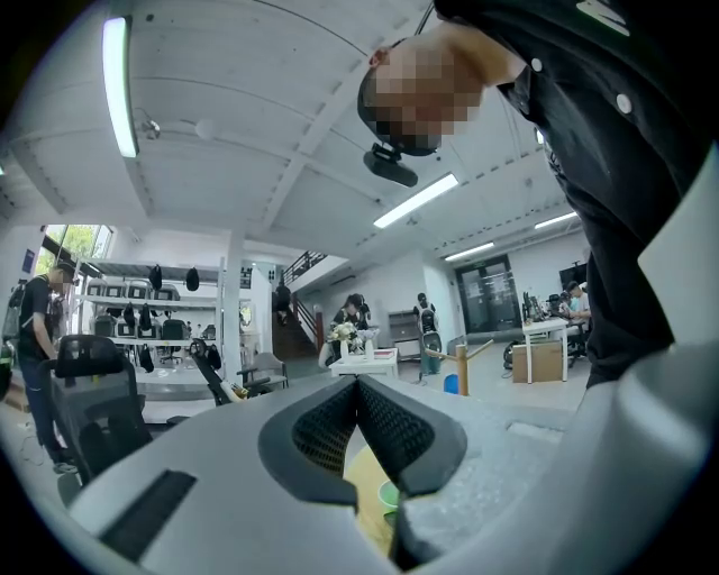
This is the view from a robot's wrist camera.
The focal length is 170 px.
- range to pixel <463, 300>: 5.35 metres
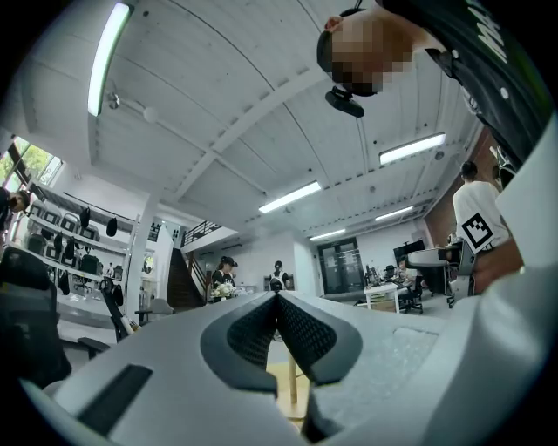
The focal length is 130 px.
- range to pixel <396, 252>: 4.28 metres
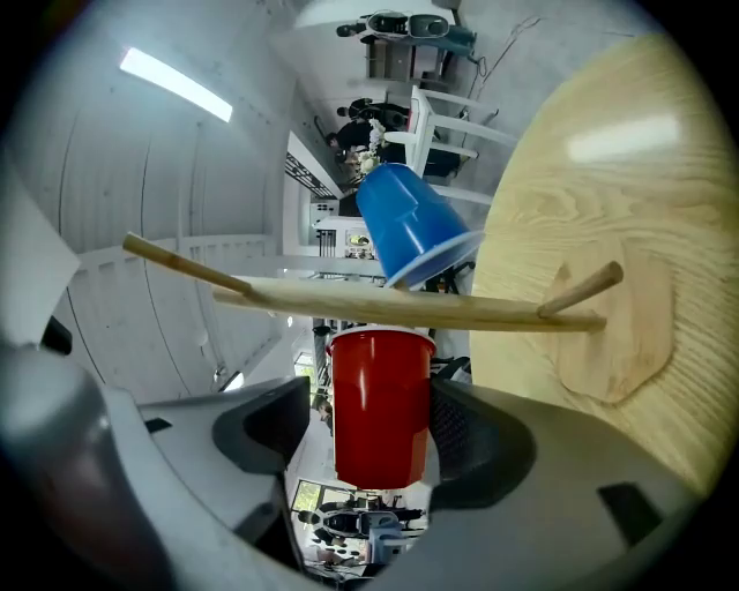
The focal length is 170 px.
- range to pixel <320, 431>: 4.84 metres
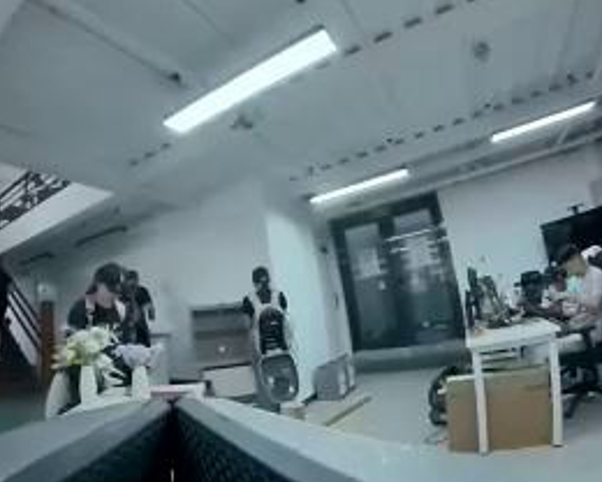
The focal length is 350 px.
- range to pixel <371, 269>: 6.20 metres
